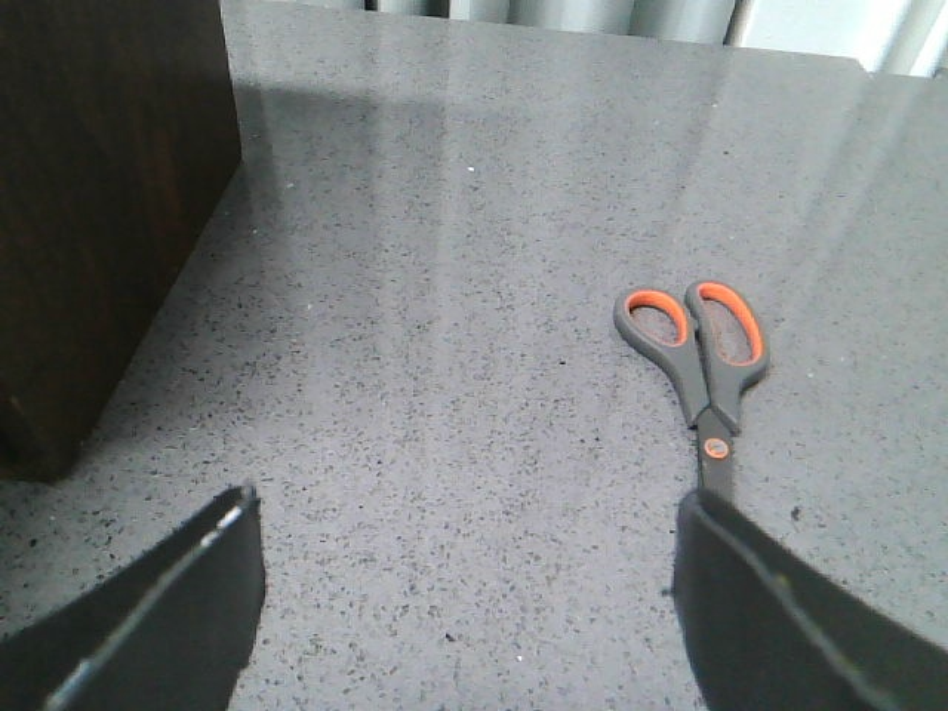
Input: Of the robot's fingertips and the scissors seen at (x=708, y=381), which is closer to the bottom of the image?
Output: The robot's fingertips are nearer the bottom of the image than the scissors seen at (x=708, y=381).
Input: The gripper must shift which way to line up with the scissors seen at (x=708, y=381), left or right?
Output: Right!
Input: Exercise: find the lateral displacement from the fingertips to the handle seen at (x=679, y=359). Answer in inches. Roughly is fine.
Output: Roughly 4 inches to the right for the handle seen at (x=679, y=359).
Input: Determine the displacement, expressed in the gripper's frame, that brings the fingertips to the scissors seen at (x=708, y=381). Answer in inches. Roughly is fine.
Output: Measured from the fingertips in the tool frame, the scissors seen at (x=708, y=381) lie 5 inches to the right, 3 inches down and 9 inches forward.
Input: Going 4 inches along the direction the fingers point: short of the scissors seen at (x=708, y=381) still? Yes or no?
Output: yes
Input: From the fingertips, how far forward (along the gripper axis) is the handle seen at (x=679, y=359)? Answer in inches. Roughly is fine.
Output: Around 9 inches to go.
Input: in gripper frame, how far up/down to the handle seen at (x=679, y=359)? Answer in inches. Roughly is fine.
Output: The up/down move of the end effector in its own frame that lines it up with the handle seen at (x=679, y=359) is 3 inches down.
